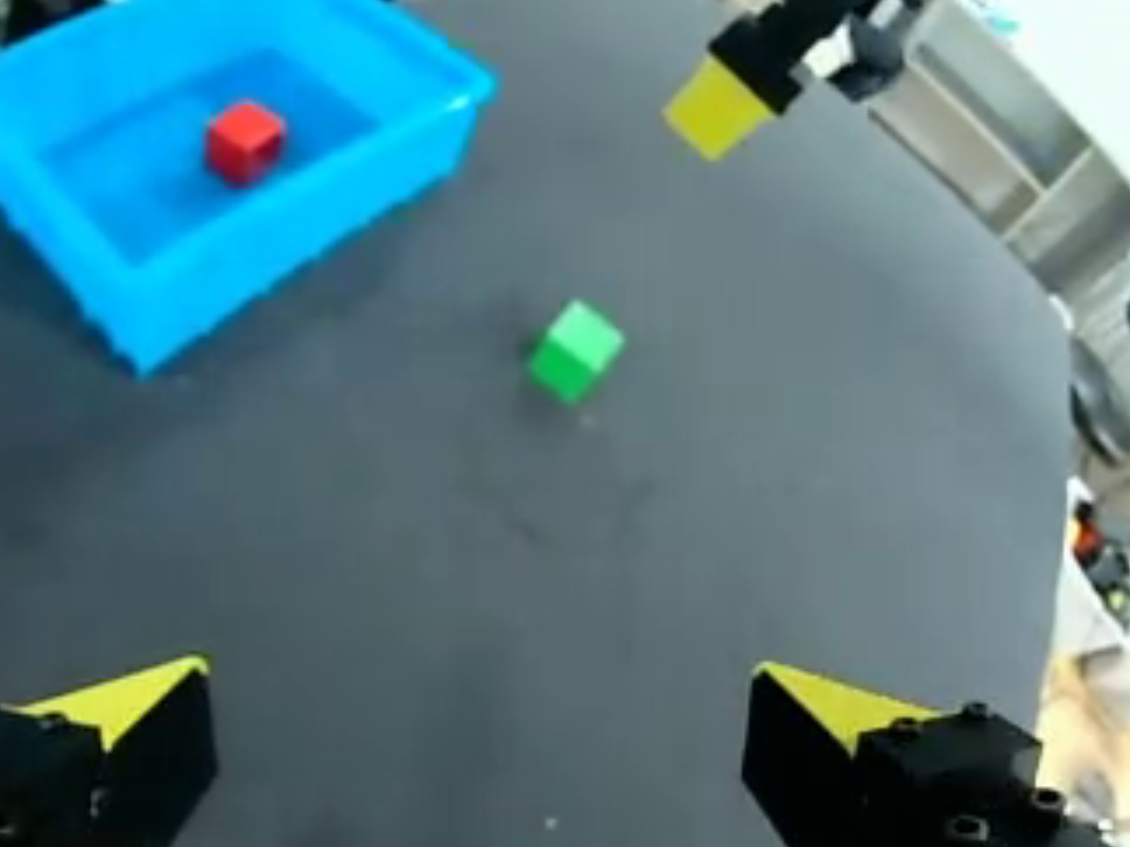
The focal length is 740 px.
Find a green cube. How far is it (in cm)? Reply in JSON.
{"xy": [575, 351], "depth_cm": 33.9}
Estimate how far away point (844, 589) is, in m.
0.358
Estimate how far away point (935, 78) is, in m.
2.127
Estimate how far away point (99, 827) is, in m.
0.070
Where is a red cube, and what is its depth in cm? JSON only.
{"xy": [250, 131], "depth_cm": 34.3}
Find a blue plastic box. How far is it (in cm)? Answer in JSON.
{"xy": [85, 120], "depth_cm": 34.0}
